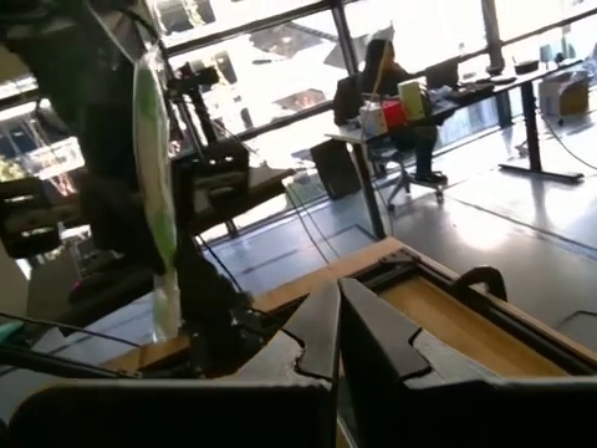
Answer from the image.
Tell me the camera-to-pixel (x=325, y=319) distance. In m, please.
Roughly 0.08 m
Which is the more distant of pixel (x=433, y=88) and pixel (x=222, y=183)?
Pixel (x=433, y=88)
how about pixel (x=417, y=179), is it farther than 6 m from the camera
No
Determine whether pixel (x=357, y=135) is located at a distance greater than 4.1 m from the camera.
No
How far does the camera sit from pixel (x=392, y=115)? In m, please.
Roughly 2.23 m
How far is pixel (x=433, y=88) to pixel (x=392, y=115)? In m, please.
Roughly 0.58 m
